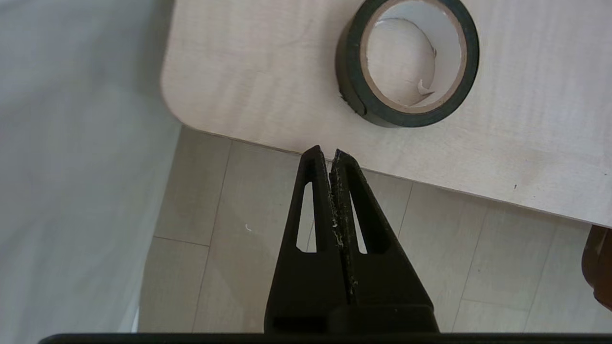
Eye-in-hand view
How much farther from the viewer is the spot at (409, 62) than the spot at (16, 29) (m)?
0.037 m
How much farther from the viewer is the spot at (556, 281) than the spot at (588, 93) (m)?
0.666 m
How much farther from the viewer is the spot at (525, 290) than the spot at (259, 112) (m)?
0.668 m
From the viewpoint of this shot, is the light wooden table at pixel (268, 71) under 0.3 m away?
yes
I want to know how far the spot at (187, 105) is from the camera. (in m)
0.129 m
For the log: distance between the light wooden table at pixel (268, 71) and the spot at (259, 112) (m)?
0.018 m
